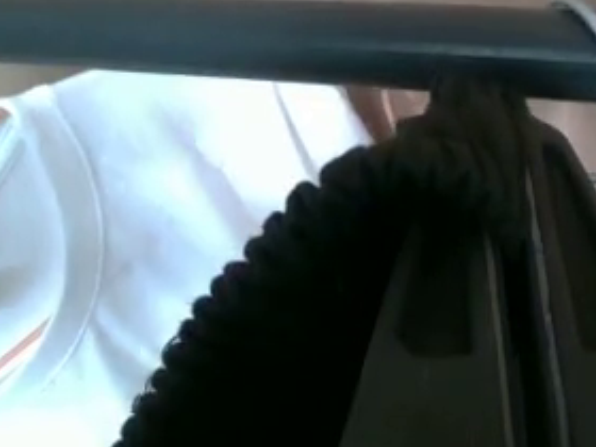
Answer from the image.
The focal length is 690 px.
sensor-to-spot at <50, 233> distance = 0.400 metres.
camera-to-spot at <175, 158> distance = 0.418 metres.
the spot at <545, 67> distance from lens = 0.170 metres.
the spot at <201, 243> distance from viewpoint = 0.450 metres.
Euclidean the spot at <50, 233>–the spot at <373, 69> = 0.262 metres.
